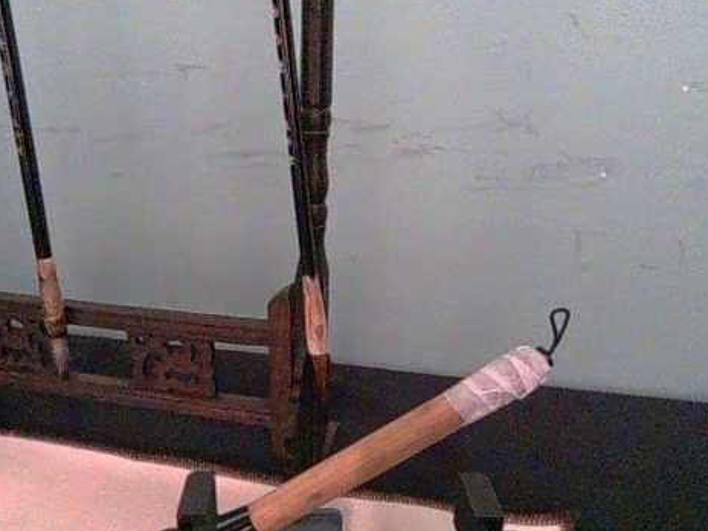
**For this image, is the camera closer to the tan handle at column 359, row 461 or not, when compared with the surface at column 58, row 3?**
Yes.

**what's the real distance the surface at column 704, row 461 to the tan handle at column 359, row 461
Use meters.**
0.258 meters.

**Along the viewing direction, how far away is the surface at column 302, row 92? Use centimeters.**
24.9 centimeters.

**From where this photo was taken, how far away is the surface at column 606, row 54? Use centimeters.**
37.6 centimeters.

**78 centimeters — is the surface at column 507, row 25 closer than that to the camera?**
Yes.

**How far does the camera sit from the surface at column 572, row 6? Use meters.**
0.370 meters.

